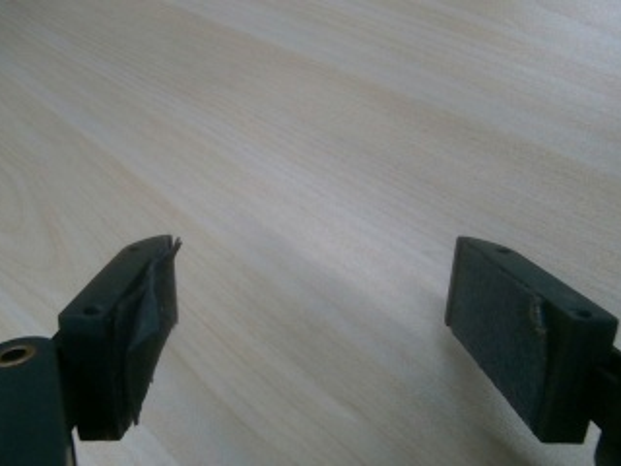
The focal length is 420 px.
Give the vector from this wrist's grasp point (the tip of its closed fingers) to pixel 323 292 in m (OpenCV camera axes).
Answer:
(0.005, 0.012, 0.019)

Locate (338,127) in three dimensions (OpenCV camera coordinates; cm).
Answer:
(1.0, -3.9, 15.7)

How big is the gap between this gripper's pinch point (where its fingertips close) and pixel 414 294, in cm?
3.6

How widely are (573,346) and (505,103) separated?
103 millimetres

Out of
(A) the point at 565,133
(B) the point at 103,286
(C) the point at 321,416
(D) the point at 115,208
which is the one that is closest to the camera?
(B) the point at 103,286

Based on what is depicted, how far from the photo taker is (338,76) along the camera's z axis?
0.167 meters

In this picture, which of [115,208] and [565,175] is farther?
[115,208]

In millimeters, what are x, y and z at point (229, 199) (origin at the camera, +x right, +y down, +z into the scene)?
(-30, -12, 153)

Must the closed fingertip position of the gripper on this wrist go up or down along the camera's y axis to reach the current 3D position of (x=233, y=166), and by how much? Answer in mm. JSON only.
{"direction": "up", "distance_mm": 32}

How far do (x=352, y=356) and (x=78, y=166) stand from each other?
140 millimetres

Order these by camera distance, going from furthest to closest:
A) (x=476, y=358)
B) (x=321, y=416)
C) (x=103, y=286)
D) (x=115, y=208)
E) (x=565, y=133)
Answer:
(x=115, y=208) > (x=565, y=133) > (x=321, y=416) > (x=476, y=358) > (x=103, y=286)

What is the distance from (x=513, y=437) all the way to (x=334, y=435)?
1.73 inches

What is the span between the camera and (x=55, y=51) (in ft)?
0.701

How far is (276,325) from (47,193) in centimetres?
12.0

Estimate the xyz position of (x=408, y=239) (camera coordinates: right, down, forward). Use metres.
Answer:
(0.030, 0.002, 0.134)

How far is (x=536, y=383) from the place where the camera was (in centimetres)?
7.3

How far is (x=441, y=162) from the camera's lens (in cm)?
14.3

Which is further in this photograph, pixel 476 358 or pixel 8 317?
pixel 8 317

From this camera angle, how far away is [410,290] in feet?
0.418

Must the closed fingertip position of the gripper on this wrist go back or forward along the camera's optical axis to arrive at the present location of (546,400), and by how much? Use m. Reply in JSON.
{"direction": "back", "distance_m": 0.041}

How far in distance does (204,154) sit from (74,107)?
0.265ft

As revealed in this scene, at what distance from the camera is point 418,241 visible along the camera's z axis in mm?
133

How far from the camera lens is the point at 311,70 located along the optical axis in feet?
0.561

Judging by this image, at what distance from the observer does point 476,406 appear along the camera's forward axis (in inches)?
4.41

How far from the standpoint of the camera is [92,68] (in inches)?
7.90

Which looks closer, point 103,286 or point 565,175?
point 103,286

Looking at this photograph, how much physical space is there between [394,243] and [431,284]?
0.054 ft
